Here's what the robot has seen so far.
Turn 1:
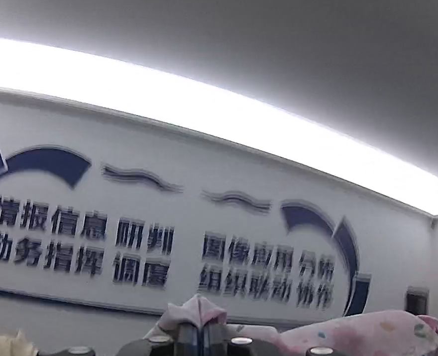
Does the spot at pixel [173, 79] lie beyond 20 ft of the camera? nope
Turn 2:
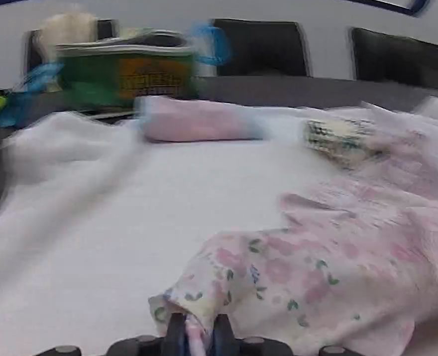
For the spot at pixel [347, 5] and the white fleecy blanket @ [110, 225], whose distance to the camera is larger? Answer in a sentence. The spot at pixel [347, 5] sits farther back.
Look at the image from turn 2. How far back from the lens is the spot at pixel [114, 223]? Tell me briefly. 1.1 ft or so.
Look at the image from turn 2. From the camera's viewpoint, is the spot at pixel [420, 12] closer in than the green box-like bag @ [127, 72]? nope
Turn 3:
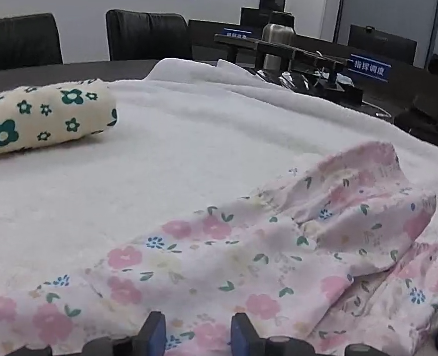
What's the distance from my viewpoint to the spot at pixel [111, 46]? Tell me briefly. Estimated at 5.4 ft.
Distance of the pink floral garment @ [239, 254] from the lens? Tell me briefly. Roughly 0.6 ft from the viewpoint.
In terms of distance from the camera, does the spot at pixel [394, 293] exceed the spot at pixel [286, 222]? nope
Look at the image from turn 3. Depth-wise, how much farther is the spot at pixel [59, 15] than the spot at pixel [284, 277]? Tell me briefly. 7.2 ft more distance.
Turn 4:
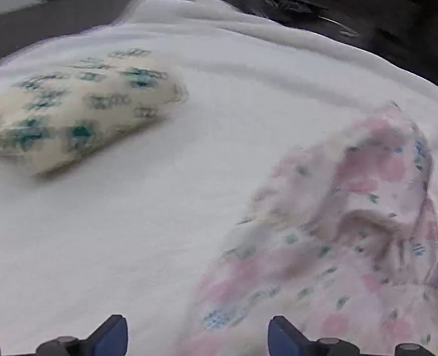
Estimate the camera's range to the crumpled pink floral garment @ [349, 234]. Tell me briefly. Roughly 0.7 ft.
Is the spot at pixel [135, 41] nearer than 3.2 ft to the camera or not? yep
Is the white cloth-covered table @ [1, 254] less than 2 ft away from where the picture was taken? yep
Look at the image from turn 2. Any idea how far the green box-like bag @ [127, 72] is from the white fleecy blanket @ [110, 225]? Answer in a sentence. The distance is about 1.5 ft.
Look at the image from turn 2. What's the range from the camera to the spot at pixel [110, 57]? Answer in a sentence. That's 2.2 ft.
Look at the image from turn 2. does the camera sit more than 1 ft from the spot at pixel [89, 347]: nope
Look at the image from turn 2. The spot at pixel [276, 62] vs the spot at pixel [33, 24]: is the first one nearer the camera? yep
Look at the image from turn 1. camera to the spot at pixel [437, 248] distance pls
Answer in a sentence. I'd say 12.9 ft.
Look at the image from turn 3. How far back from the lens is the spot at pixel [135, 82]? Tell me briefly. About 2.3 ft.
